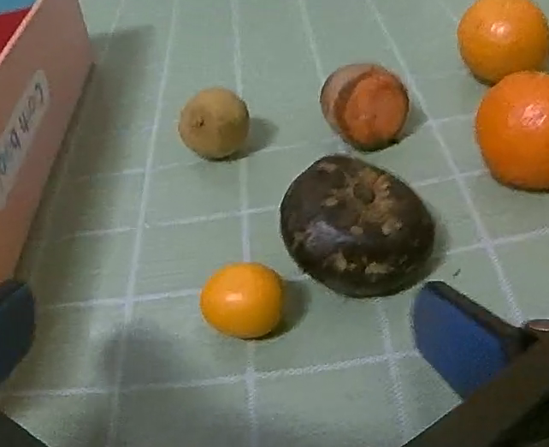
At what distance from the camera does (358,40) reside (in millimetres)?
297

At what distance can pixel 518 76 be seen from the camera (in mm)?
193

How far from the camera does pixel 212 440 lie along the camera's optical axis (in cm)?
15.4

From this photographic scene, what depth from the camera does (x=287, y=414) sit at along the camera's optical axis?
157mm

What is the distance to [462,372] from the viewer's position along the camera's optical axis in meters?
0.119

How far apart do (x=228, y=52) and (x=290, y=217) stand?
0.158 metres

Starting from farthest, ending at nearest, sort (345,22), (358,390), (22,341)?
(345,22) → (358,390) → (22,341)

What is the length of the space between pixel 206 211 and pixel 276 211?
0.082ft

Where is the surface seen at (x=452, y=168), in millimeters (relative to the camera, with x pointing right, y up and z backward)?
(63, 18, -218)

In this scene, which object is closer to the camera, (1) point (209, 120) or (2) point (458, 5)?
(1) point (209, 120)

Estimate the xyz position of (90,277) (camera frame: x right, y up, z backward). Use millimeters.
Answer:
(-60, -19, -205)

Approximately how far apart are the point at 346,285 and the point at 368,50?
15.3 centimetres

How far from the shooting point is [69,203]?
9.29 inches

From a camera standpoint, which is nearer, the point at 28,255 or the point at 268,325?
the point at 268,325

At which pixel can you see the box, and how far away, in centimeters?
[21, 160], 22.0 centimeters

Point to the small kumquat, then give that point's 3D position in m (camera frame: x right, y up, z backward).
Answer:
(241, 300), at (-0.008, -0.020, -0.167)

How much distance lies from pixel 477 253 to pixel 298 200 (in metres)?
0.058

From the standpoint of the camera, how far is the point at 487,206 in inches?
7.92

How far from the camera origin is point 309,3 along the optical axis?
339 millimetres
